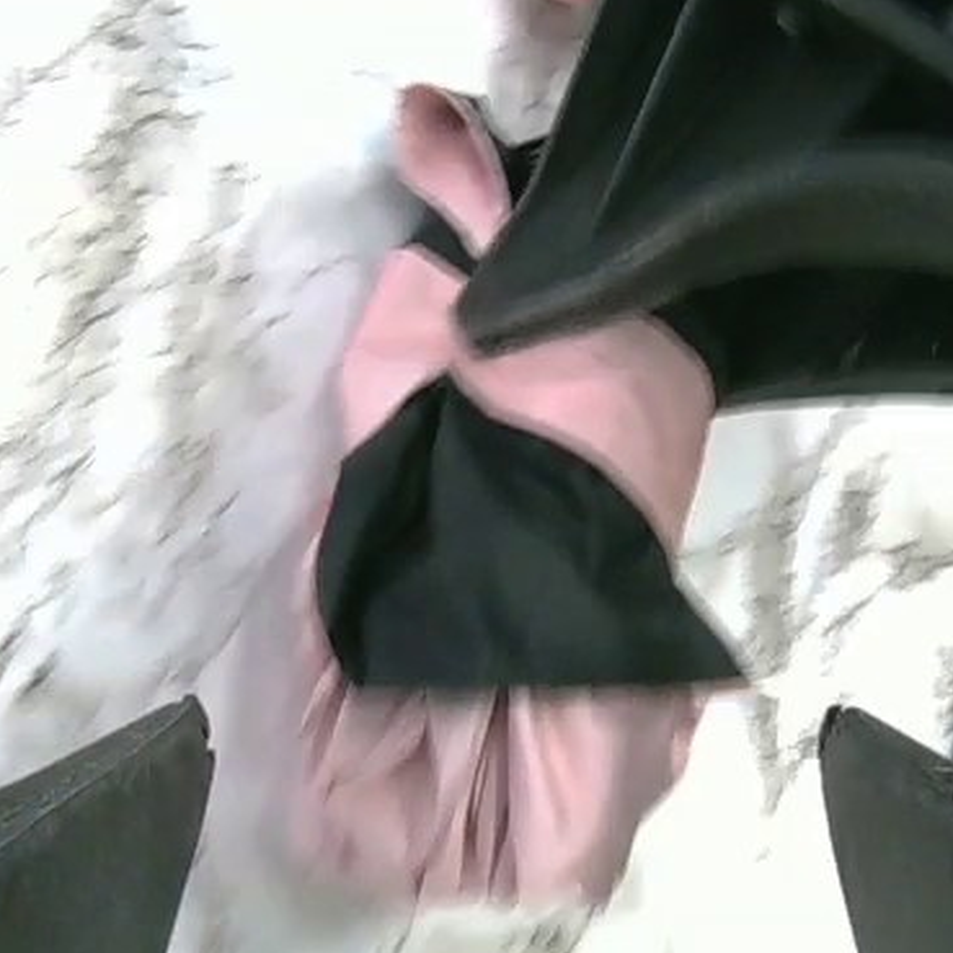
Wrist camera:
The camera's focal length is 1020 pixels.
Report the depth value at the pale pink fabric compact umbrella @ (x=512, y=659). 14.6 centimetres.
